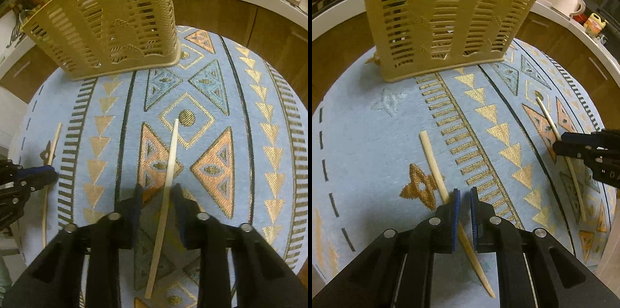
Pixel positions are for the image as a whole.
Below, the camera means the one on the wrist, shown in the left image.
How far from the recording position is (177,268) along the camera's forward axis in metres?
0.109

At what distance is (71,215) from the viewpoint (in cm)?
14.4

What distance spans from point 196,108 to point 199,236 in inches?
4.81

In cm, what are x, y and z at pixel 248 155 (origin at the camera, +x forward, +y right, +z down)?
(12.1, 9.1, 0.1)

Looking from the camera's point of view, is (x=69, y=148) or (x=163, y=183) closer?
(x=163, y=183)

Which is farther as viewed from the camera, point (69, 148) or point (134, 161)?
point (69, 148)

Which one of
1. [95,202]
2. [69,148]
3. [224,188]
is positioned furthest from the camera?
[69,148]

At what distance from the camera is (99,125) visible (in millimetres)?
163

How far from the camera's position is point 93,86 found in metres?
0.183

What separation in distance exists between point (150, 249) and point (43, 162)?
0.188 m

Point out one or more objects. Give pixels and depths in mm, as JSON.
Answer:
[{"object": "round table", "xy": [266, 166], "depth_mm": 114}, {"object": "pale chopstick", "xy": [171, 161], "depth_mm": 135}, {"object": "tan basket", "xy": [111, 40], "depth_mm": 123}]

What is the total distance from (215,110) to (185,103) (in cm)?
3.3

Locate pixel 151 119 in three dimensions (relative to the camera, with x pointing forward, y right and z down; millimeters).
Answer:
(150, -3, -36)

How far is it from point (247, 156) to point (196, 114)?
67 mm

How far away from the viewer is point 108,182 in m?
0.143

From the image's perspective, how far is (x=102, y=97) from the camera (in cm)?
17.3

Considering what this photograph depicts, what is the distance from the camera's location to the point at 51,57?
5.53 inches

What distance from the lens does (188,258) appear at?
4.33 inches
